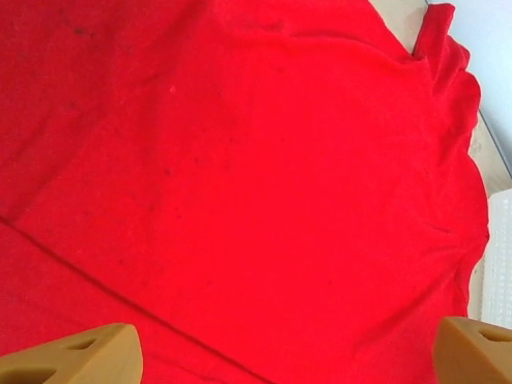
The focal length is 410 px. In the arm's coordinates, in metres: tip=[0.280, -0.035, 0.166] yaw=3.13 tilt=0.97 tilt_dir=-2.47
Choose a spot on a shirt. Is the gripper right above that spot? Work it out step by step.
Shirt: pixel (243, 172)
Where the gripper would land: (52, 278)
Offset right in the picture ≈ 0.121 m
Offset up in the picture ≈ 0.063 m
Picture right, in the arm's axes = (cos(yaw), sin(yaw)) = (cos(3.13), sin(3.13)) = (-1.000, 0.012)
Picture up, in the arm's axes = (-sin(yaw), cos(yaw)) = (-0.012, -1.000)
Move = offset right · picture right + offset up · picture up = 0.121 · (-1.000, 0.012) + 0.063 · (-0.012, -1.000) = (-0.122, -0.062) m
Target = tip + move = (0.280, -0.035) + (-0.122, -0.062) = (0.158, -0.097) m
Distance to move = √((-0.122)² + (-0.062)²) = 0.137 m
Lined up (within 0.02 m)? 0.137 ≥ 0.02, so no
